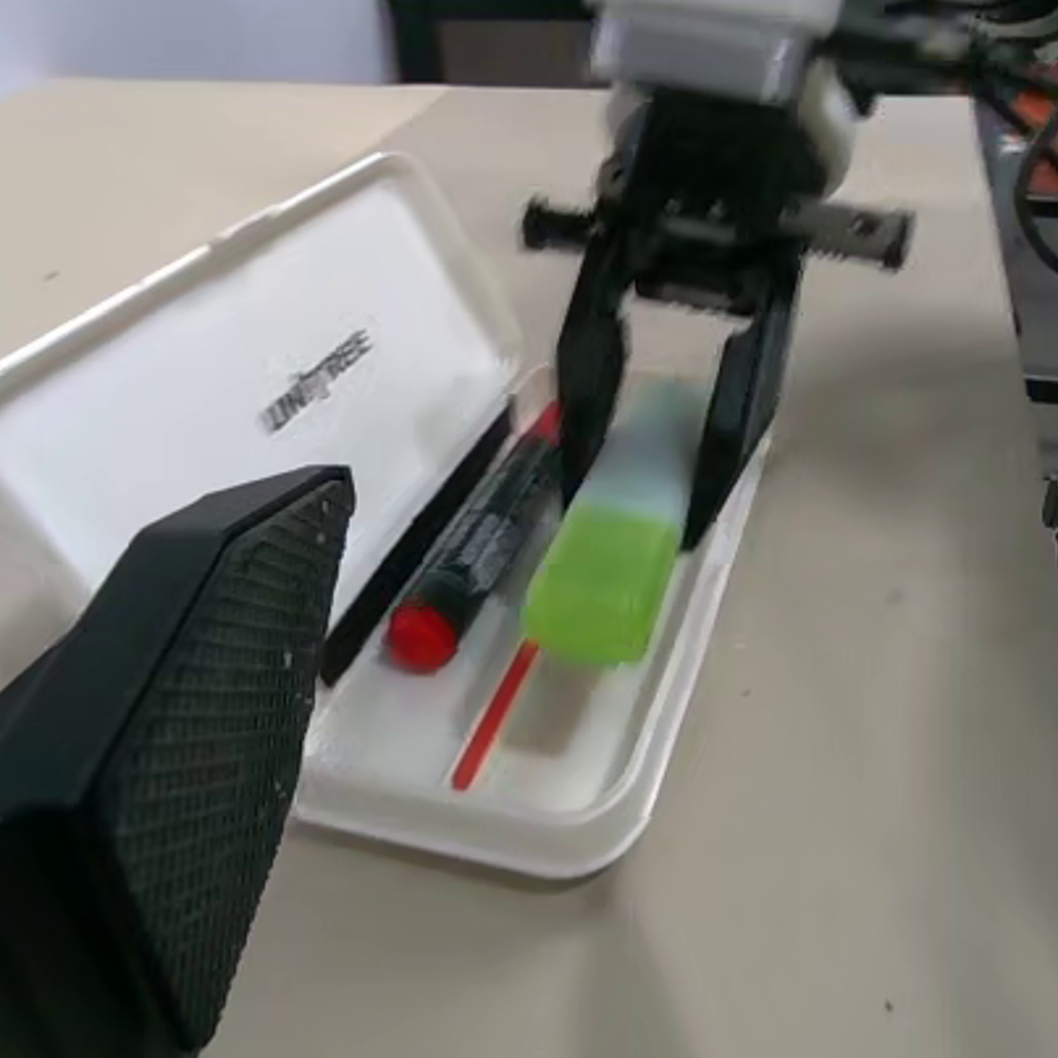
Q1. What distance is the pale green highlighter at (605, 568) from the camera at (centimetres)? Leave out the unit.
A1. 22.5

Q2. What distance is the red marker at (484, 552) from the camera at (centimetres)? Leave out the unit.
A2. 26.8

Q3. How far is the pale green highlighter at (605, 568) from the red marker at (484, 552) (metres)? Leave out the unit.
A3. 0.054

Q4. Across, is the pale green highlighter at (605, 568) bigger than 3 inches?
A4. No.

